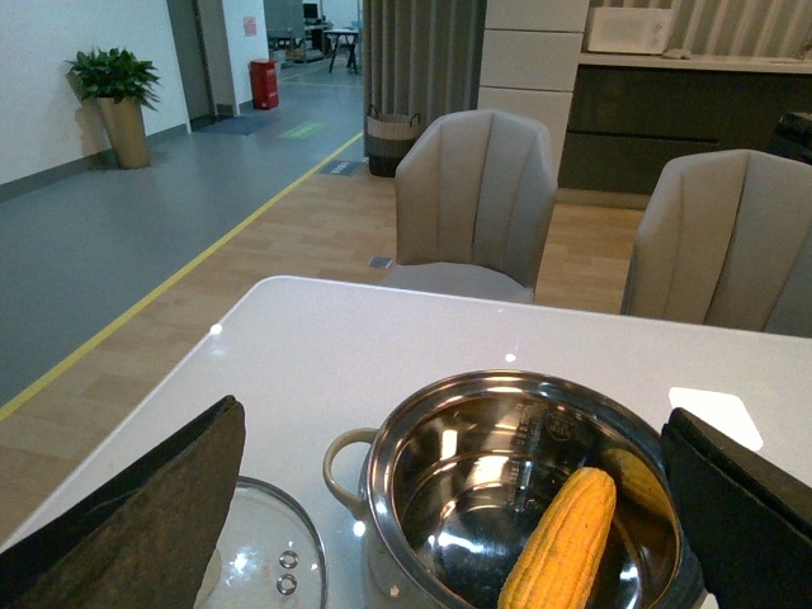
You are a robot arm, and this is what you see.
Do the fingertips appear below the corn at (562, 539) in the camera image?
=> No.
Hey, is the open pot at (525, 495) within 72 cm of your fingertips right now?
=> Yes.
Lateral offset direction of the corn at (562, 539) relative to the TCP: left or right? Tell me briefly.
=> Hmm, right.
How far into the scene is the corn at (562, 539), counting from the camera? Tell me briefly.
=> About 33 cm from the camera.
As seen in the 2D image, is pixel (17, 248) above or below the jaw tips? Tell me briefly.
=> Pixel (17, 248) appears above the jaw tips in the 2D image.
